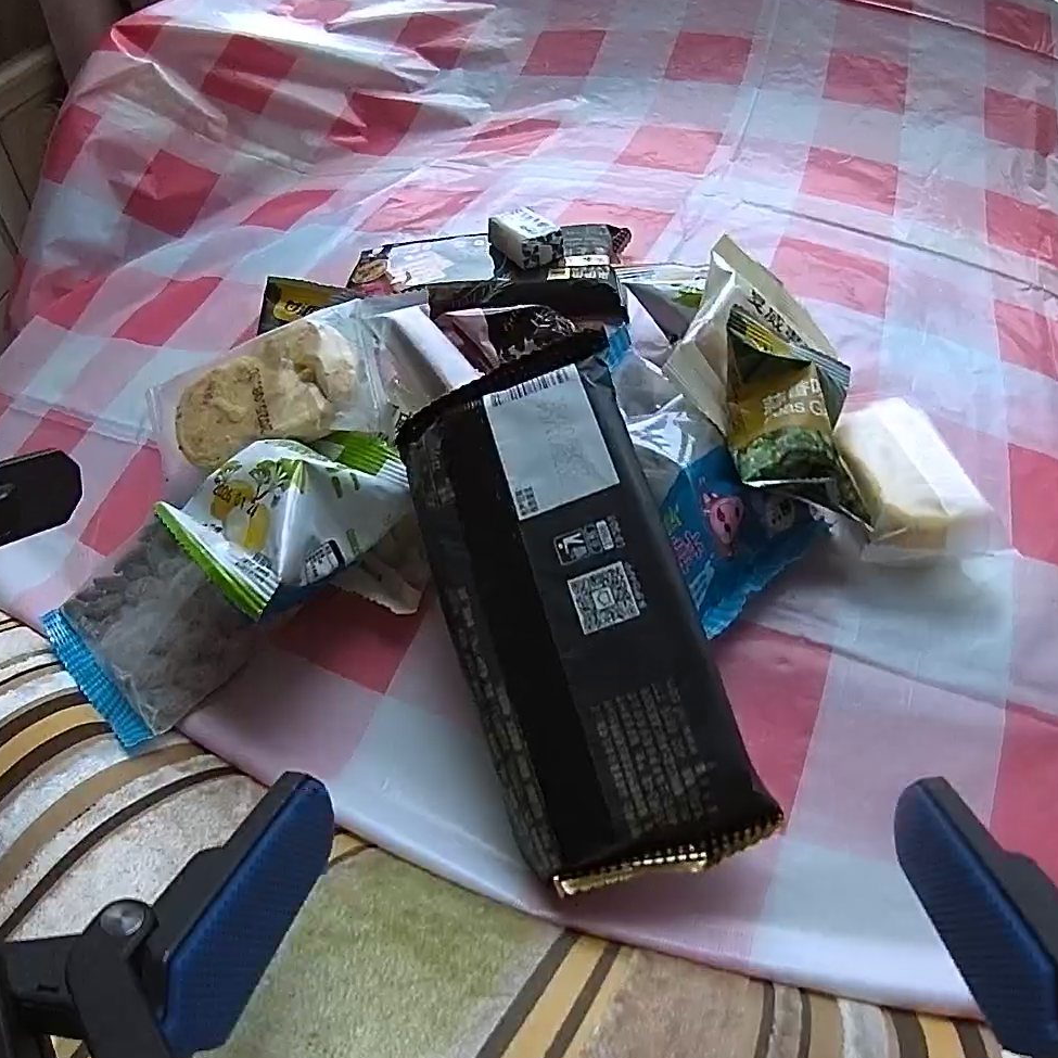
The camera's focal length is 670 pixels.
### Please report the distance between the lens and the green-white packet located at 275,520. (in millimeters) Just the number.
147

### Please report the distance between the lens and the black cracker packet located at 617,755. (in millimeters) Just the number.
139

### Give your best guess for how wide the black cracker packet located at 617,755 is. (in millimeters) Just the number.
54

